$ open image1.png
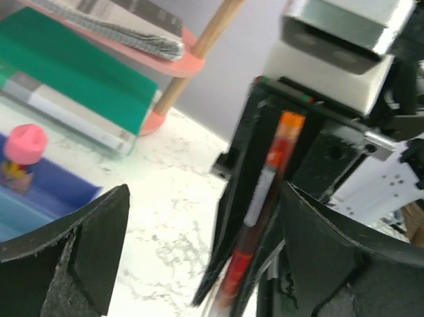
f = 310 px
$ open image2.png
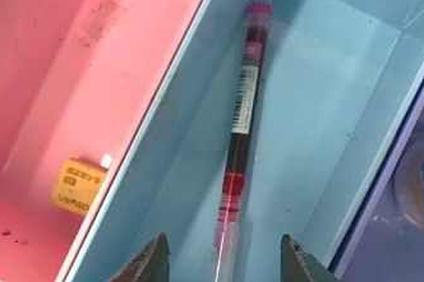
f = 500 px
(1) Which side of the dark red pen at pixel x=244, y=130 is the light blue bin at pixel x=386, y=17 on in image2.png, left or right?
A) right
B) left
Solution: A
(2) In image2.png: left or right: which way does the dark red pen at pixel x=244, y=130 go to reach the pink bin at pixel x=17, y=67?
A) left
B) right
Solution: A
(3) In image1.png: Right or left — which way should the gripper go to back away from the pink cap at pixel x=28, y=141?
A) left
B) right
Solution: B
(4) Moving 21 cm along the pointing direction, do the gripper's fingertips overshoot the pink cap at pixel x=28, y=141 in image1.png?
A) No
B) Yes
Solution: B
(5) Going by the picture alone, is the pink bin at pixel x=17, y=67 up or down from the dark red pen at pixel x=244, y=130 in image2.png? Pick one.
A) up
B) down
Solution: A
